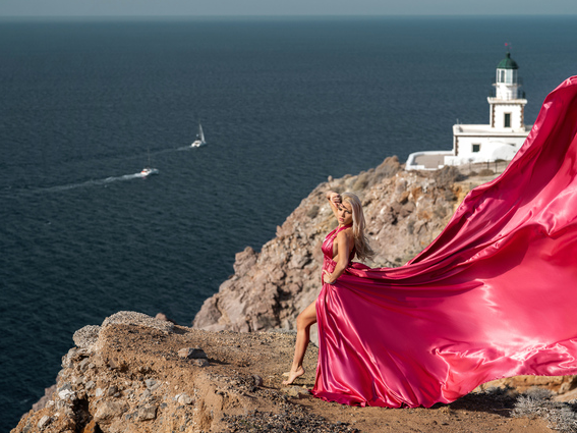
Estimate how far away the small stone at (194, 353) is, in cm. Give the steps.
Opposite edges: (177, 353), (206, 353)
Actual size ≈ 38.4 cm
Size in pixels = 206 - 177 = 29 px
Focal length ≈ 750 px
Depth = focal length * actual size / size in pixels = 750 * 38.4 / 29 = 993.1 cm
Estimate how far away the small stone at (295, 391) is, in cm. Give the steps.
Opposite edges: (281, 392), (309, 392)
Actual size ≈ 34.4 cm
Size in pixels = 309 - 281 = 28 px
Depth = focal length * actual size / size in pixels = 750 * 34.4 / 28 = 921.4 cm
